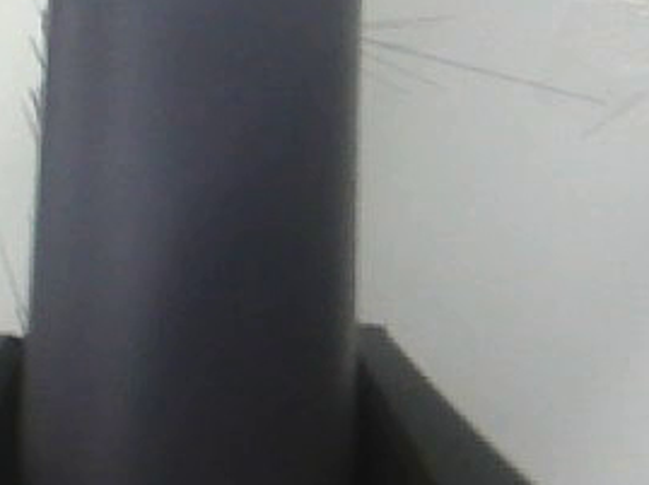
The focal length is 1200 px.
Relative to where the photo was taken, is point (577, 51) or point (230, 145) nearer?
point (230, 145)

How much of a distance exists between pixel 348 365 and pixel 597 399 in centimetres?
20.7

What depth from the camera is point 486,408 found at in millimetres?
293

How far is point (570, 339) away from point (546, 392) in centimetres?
1.4

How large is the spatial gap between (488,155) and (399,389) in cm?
18.9

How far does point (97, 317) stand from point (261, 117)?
2.1 cm

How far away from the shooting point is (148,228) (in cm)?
9.7

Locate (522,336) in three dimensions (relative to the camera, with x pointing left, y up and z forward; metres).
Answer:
(-0.045, -0.021, 0.295)

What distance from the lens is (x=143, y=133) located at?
0.319ft

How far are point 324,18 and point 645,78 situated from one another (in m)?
0.214

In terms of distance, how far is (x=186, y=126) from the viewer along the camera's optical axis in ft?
0.320

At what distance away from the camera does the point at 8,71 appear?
0.824 ft

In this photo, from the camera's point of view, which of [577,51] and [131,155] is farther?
[577,51]

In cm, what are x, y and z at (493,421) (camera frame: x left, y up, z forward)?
(-3.8, -4.0, 29.4)

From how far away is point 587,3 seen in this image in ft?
0.968

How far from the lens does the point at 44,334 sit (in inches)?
3.92

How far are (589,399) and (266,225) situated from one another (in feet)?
0.708

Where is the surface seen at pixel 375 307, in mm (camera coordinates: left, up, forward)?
(-11, -15, 283)

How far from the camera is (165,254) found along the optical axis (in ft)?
0.317

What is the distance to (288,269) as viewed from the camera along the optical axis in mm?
100
